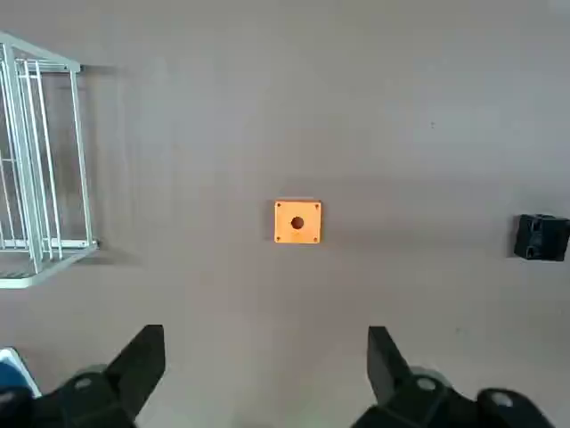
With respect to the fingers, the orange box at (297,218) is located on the right.
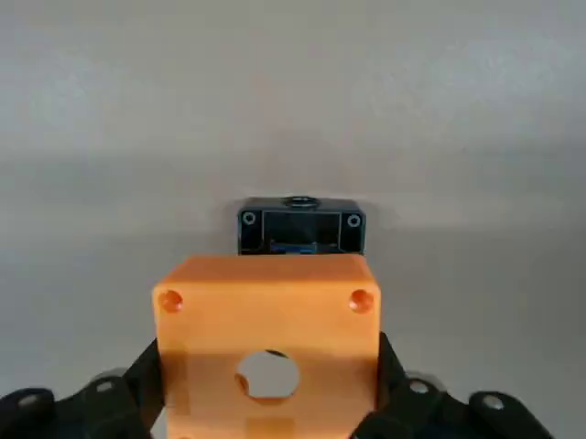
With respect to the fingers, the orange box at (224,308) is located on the left.
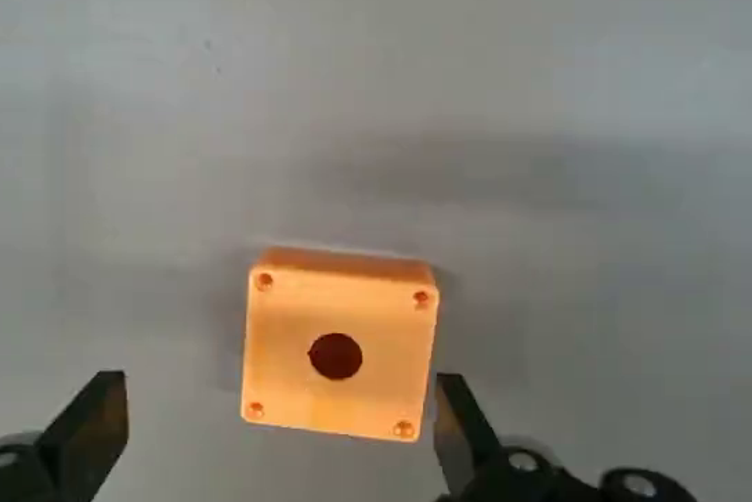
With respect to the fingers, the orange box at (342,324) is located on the right.
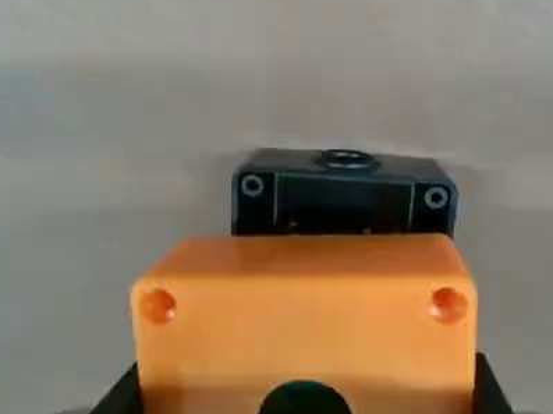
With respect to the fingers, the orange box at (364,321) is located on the right.
